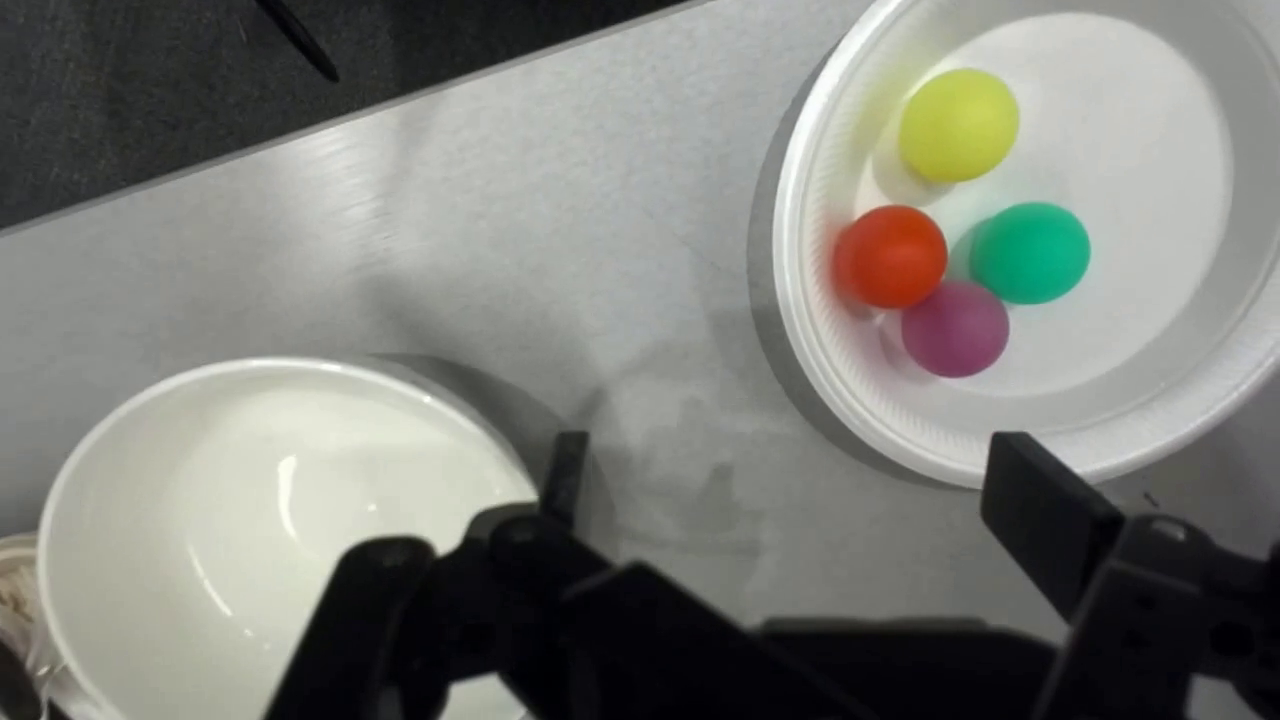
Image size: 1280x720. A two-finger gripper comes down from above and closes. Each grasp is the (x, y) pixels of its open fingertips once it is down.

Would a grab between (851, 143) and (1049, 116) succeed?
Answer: Yes

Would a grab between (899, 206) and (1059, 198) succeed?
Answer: No

